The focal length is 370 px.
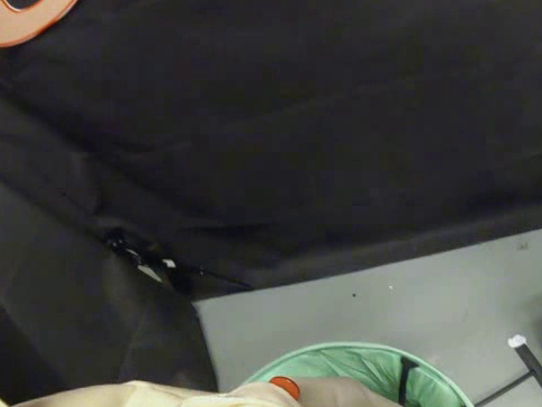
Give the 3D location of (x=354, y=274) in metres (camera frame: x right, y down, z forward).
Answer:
(0.262, 0.245, 1.067)

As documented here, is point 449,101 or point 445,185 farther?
point 445,185

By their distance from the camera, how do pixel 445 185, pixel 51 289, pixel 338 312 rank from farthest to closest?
pixel 338 312
pixel 445 185
pixel 51 289

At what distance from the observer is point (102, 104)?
0.657 m

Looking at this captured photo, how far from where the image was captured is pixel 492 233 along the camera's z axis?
0.965 metres

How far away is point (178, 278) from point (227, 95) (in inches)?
26.87

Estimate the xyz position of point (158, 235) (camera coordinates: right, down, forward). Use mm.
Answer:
(-302, 88, 920)

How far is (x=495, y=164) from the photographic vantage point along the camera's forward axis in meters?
0.812

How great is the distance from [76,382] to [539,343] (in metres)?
1.210

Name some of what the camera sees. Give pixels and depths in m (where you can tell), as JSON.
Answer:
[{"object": "green laundry hamper", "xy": [433, 391]}, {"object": "grey floor", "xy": [459, 296], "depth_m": 0.893}]

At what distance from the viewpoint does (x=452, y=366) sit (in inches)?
29.58

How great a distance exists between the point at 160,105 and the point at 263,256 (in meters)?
0.541

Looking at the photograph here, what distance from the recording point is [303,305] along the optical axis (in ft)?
3.457

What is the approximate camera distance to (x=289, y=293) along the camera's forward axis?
1097 millimetres

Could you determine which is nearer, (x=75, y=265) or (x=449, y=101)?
(x=449, y=101)

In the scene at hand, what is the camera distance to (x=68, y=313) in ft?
2.433

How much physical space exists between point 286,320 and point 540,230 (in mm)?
925

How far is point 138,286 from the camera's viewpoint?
3.240 feet
